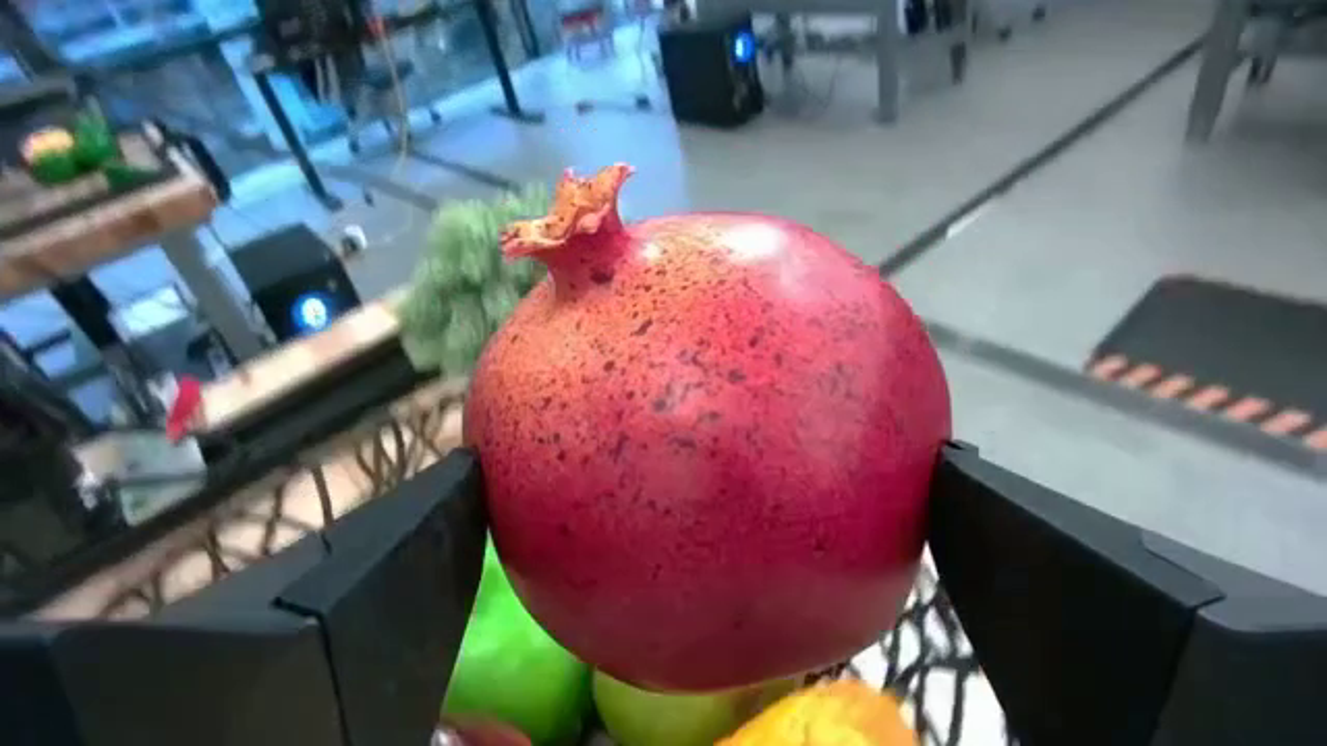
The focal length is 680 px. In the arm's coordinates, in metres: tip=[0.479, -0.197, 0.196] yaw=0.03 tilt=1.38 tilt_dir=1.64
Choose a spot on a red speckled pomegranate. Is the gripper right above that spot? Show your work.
Red speckled pomegranate: pixel (708, 405)
Where the gripper would land: (723, 484)
Error right in the picture ≈ 0.002 m
Error up in the picture ≈ -0.013 m (measured parallel to the ground, though from here the point appears above the landing spot)
Picture right, in the arm's axes = (cos(yaw), sin(yaw)) = (cos(0.03), sin(0.03)) = (1.000, 0.030)
Picture up, in the arm's axes = (-sin(yaw), cos(yaw)) = (-0.030, 1.000)
Move = error right × picture right + error up × picture up = 0.002 × (1.000, 0.030) + (-0.013) × (-0.030, 1.000) = (0.002, -0.013) m
Target = tip + move = (0.479, -0.197) + (0.002, -0.013) = (0.481, -0.210) m
Distance to move = √(0.002² + (-0.013)²) = 0.013 m
Lined up (within 0.02 m)? 0.013 < 0.02, so yes
